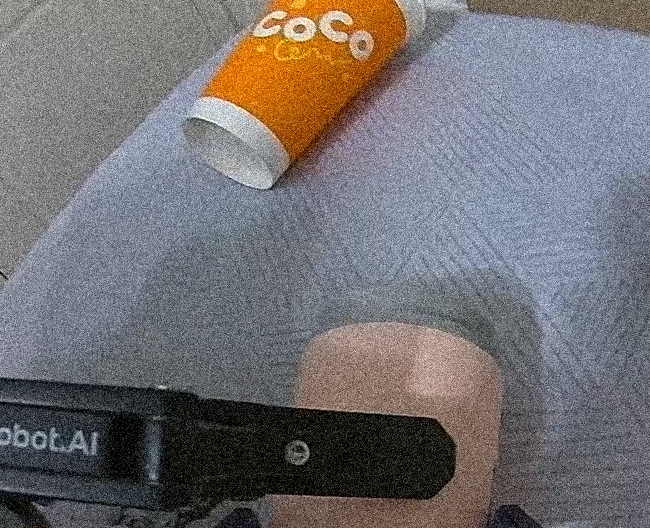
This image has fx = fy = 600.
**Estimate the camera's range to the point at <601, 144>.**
About 252 millimeters.

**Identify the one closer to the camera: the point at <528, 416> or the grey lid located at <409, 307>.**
The grey lid located at <409, 307>.

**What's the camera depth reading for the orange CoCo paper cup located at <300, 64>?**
About 289 millimeters.

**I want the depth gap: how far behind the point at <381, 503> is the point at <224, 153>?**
About 202 millimeters.

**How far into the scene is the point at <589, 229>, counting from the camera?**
About 224 millimeters.

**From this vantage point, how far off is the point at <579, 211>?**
About 232 millimeters.

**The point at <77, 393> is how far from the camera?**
About 76 millimeters.

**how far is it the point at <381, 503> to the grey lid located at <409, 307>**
About 46 millimeters.

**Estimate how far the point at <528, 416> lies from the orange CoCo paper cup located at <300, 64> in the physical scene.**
About 197 millimeters.

